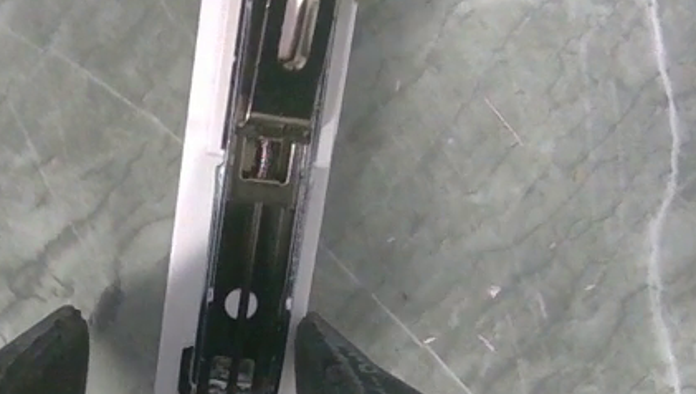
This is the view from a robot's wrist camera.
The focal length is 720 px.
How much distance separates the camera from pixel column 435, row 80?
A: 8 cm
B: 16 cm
B
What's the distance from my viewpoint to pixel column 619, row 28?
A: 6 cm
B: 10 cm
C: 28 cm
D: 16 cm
D
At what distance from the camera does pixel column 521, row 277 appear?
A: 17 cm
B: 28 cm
A
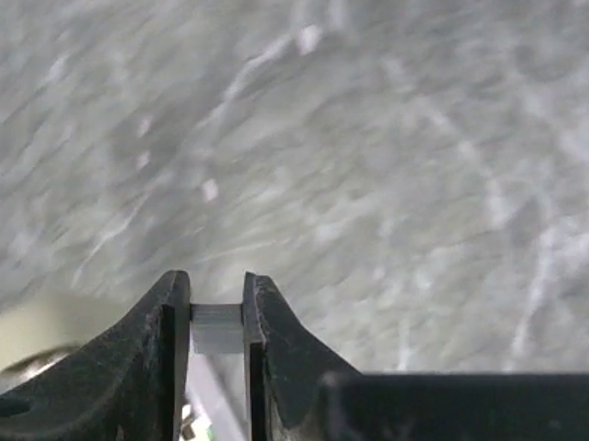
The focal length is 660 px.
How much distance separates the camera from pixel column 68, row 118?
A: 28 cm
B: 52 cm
A
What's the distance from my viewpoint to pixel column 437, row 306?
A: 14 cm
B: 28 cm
B
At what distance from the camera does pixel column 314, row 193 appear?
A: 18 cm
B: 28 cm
B
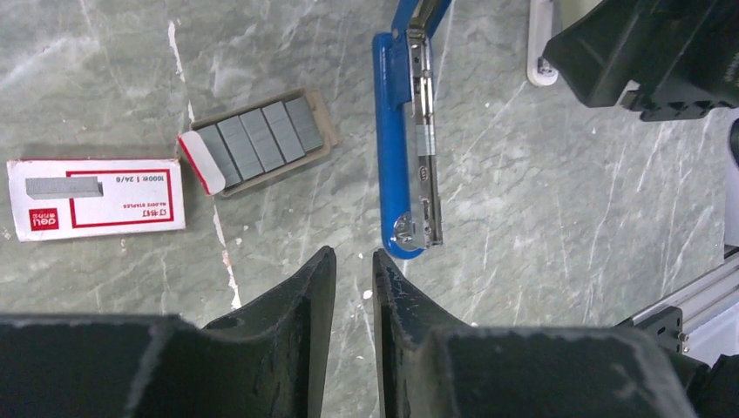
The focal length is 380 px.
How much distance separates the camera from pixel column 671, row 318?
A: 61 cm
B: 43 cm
B
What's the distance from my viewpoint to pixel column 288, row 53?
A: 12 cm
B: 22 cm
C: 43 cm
B
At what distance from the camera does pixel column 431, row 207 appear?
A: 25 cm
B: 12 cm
A
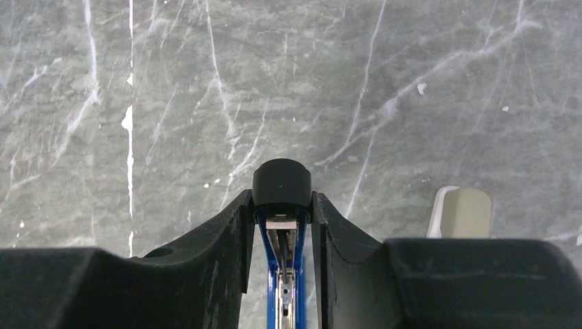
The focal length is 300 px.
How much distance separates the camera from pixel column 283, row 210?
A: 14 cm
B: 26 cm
A
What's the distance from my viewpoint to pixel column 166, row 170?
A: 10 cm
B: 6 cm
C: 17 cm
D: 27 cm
D
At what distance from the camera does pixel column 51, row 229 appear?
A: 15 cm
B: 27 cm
B
